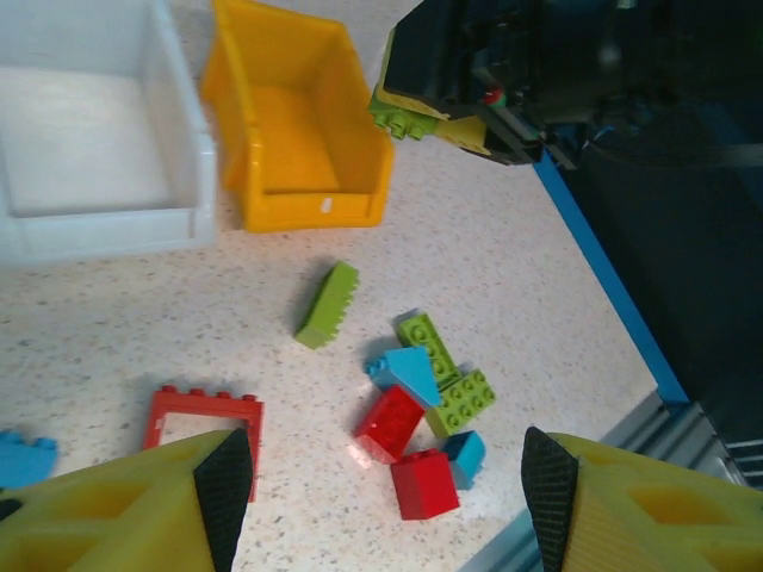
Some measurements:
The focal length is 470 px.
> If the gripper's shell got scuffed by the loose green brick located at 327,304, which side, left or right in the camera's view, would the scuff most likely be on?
left
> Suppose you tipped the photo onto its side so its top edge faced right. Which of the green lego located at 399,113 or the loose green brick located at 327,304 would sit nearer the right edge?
the green lego
